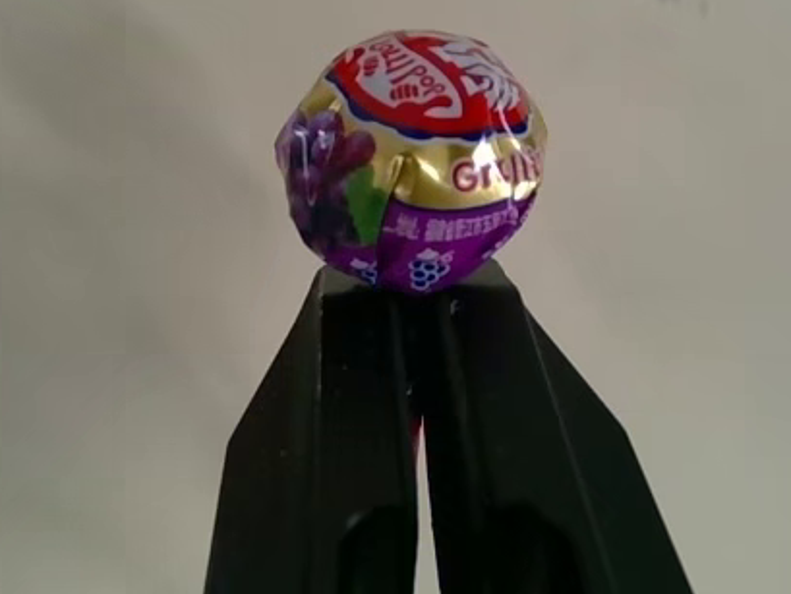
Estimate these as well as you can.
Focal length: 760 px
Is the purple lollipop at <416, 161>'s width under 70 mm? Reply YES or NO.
YES

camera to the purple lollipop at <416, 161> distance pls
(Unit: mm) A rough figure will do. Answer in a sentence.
From the viewpoint of this photo, the purple lollipop at <416, 161> is 72 mm away.

